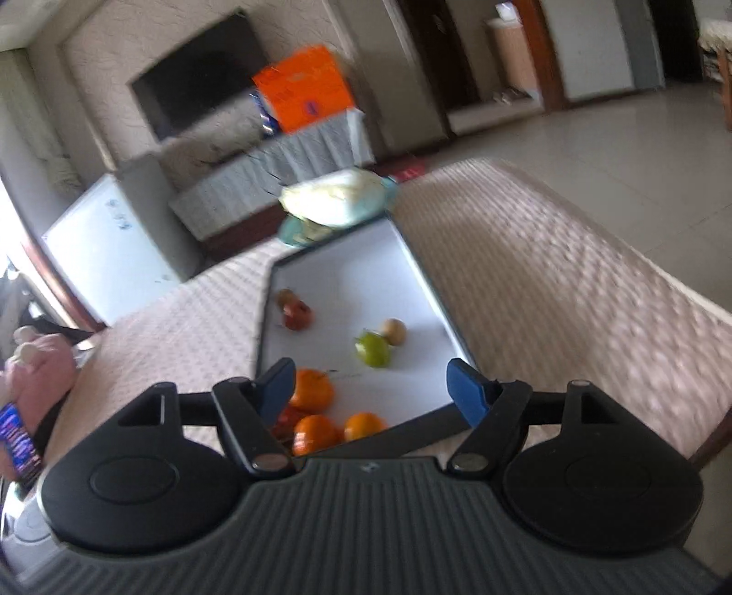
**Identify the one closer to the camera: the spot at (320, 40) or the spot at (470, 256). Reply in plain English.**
Comparing the spot at (320, 40) and the spot at (470, 256), the smaller distance from the camera belongs to the spot at (470, 256).

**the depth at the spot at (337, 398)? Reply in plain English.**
The camera depth at the spot at (337, 398) is 0.27 m.

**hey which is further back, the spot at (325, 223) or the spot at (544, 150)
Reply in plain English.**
Of the two, the spot at (325, 223) and the spot at (544, 150), the farther is the spot at (544, 150).

